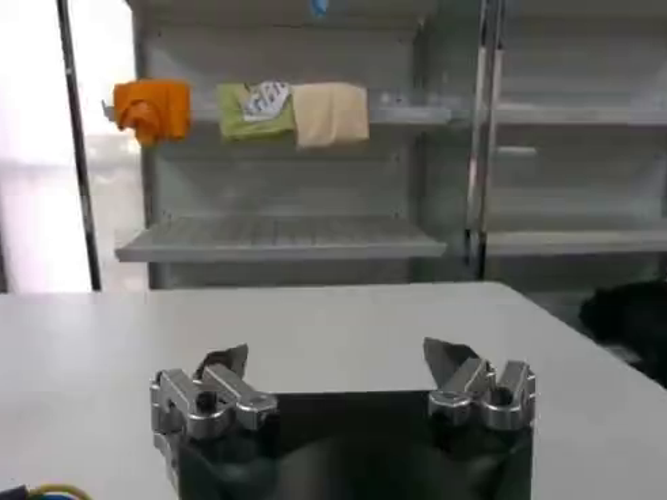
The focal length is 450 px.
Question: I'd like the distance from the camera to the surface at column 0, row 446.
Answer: 33.0 centimeters.

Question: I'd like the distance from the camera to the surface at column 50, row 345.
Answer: 49.4 centimeters.

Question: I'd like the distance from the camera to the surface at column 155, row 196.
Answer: 154.5 centimeters.

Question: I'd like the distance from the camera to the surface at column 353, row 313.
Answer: 59.9 centimeters.

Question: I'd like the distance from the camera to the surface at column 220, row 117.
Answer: 114.3 centimeters.

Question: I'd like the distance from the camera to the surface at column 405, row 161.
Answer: 158.7 centimeters.

